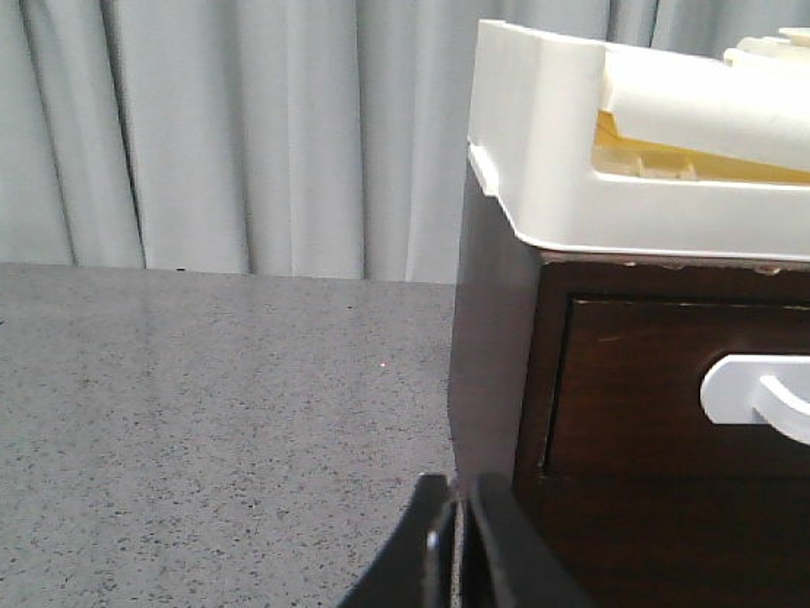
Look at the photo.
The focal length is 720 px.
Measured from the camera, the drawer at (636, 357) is 11 inches away.
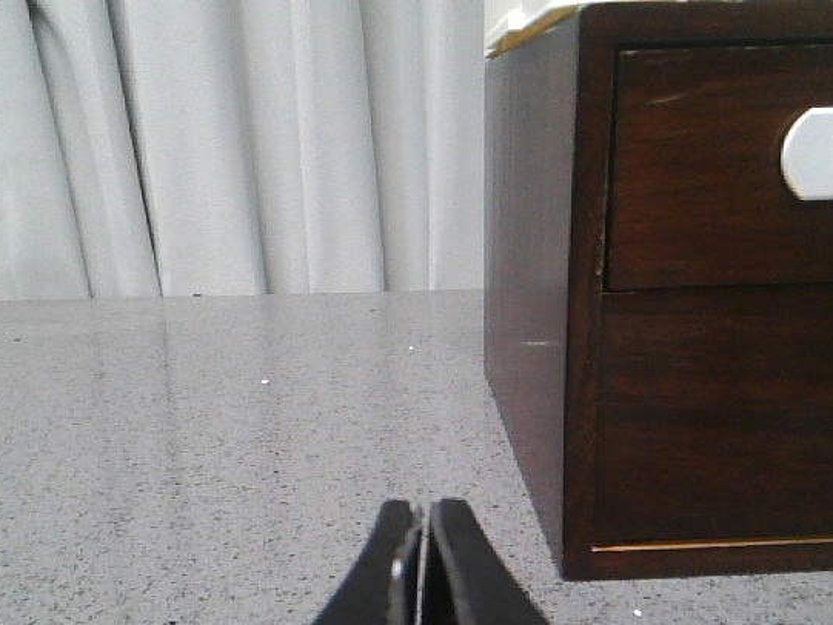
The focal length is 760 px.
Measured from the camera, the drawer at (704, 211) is 10 inches away.
